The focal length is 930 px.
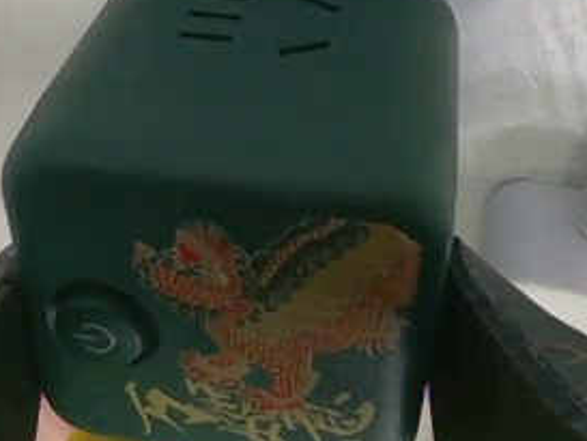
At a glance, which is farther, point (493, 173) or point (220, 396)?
point (493, 173)

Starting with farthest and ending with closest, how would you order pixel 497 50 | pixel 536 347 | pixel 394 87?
pixel 497 50 → pixel 394 87 → pixel 536 347

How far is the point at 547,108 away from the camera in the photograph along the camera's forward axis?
0.617 feet

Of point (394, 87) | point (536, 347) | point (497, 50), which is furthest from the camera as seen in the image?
point (497, 50)

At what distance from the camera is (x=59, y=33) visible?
20.9 centimetres

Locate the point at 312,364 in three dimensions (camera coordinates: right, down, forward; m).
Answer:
(0.002, 0.018, 0.120)

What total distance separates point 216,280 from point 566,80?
0.10 meters

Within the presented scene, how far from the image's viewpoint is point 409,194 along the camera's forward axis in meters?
0.11

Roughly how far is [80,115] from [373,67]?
1.56 inches

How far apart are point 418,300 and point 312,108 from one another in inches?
1.06

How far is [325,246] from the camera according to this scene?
0.11m

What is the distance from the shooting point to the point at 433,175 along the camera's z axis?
11.0 centimetres

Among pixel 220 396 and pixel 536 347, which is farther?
pixel 220 396

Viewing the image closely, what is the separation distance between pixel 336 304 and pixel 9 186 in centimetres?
4.2

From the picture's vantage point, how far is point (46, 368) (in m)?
0.13

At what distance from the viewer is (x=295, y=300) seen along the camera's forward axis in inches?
4.48

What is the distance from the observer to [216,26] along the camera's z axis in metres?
0.13

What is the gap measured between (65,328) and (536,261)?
9.8cm

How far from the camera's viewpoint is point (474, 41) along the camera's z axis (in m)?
0.18

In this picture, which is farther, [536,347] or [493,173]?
[493,173]

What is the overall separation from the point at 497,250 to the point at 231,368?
0.08 metres

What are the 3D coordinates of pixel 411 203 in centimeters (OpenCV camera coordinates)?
(1.3, -0.2, 10.6)

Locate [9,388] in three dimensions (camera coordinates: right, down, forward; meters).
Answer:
(-0.035, 0.020, 0.112)
